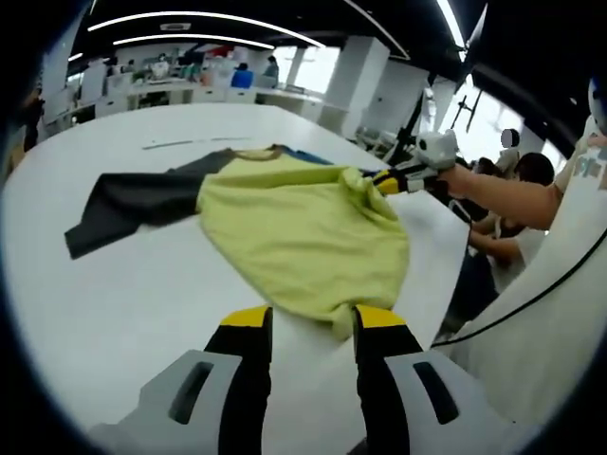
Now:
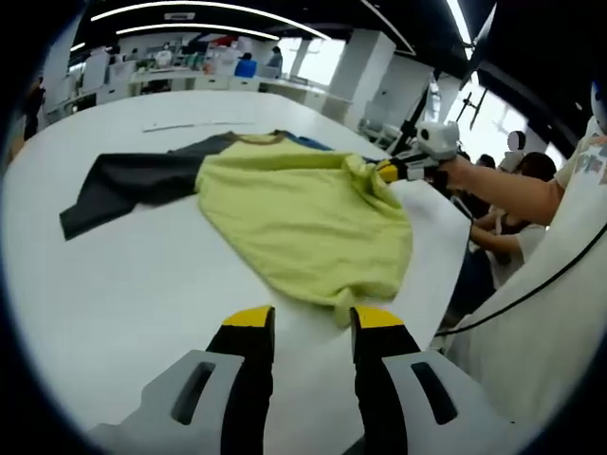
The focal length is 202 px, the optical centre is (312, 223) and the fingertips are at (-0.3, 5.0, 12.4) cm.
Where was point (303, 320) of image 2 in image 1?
[304, 336]
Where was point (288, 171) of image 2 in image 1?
[287, 187]
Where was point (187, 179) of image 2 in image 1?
[188, 199]
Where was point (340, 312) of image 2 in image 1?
[338, 326]
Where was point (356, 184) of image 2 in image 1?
[353, 198]
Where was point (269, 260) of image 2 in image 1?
[271, 279]
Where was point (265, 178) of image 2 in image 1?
[264, 196]
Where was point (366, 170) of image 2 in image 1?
[363, 184]
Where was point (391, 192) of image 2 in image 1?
[387, 204]
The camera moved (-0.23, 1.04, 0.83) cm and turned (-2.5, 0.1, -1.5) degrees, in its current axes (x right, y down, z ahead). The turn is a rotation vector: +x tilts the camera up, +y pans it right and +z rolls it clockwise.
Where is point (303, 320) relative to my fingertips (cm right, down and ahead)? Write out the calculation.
Same point in image 1: (304, 336)
Lens distortion: too large to triangulate
Depth by eye: about 15.0 cm
Right of the camera: about -0.7 cm
Down from the camera: about 7.8 cm
From the fingertips = (right, down, depth) - fingertips = (-0.7, 7.8, 15.0) - (-0.3, 5.0, 12.4) = (-0.4, 2.8, 2.6) cm
Would the fingertips close on that exact spot? no
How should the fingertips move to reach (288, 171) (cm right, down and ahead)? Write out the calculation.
Same point in image 1: (287, 187)
Lens distortion: small
Without the rotation = (287, 187) rotated by (2.5, -0.1, 1.5) degrees = (287, 177)
Parallax in y = 177 - 171 = 6 px, too small to triangulate
Depth by eye: about 31.1 cm
Right of the camera: about -3.7 cm
Down from the camera: about -8.4 cm
From the fingertips = (right, down, depth) - fingertips = (-3.7, -8.4, 31.1) - (-0.3, 5.0, 12.4) = (-3.4, -13.4, 18.7) cm
Would the fingertips close on that exact spot? no
